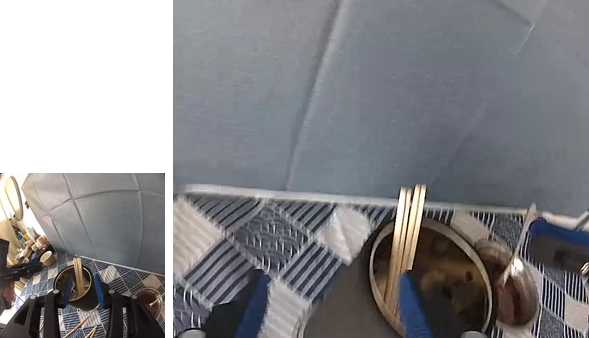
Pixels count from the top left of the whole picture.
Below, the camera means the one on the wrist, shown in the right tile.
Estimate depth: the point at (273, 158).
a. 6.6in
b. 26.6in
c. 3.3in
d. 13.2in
d
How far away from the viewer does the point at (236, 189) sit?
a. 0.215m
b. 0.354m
b
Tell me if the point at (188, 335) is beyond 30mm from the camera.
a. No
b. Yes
b
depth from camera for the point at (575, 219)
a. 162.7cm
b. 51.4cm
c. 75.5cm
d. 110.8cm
c
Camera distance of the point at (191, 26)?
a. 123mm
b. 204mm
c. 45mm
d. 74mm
b
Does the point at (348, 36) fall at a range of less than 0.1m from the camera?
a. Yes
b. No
b
